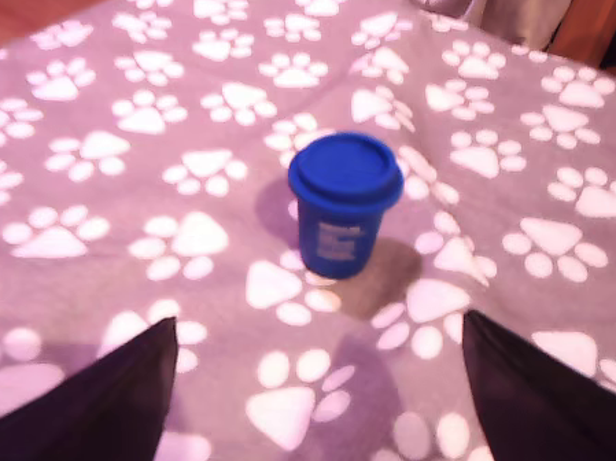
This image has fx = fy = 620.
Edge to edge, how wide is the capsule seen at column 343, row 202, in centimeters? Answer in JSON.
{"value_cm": 3.2}
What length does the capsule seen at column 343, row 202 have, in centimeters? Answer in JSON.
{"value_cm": 4.7}
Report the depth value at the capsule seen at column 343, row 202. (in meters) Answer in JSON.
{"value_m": 0.182}
